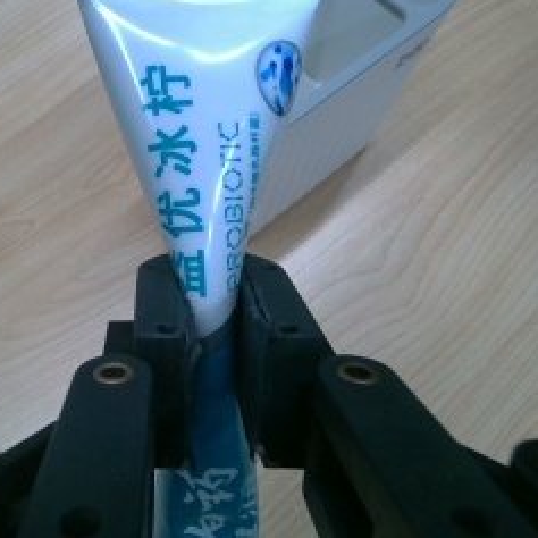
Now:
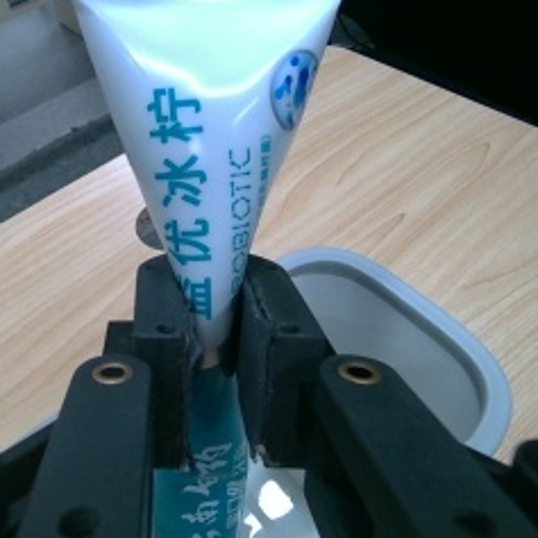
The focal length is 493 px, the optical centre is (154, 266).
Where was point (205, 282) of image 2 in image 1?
moved
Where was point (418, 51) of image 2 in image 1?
out of view
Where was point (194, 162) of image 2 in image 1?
moved
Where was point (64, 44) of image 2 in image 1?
out of view
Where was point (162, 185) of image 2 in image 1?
moved
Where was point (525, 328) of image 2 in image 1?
[476, 30]
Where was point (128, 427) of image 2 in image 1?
on the gripper
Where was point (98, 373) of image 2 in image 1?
on the gripper
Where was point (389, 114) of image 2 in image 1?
out of view
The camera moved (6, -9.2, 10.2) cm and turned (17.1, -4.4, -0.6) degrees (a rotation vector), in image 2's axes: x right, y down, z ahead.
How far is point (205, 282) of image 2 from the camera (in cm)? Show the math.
Same point in image 1: it moved, so can't triangulate
Depth by eye ≈ 8.8 cm
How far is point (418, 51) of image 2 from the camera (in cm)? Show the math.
Same point in image 1: out of view, so can't triangulate
Depth by eye ≈ 123.4 cm
